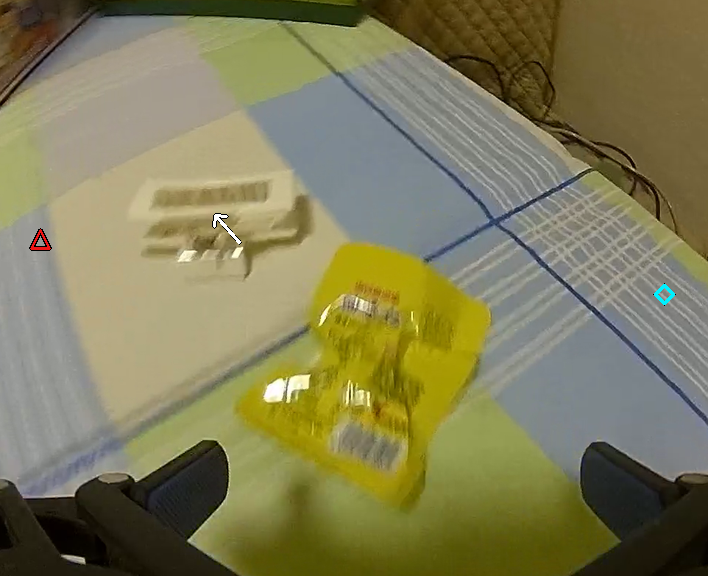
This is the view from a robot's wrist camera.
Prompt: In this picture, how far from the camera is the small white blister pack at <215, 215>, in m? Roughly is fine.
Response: 0.25

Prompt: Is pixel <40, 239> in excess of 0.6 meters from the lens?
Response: no

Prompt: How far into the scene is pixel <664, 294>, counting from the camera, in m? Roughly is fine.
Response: 0.26

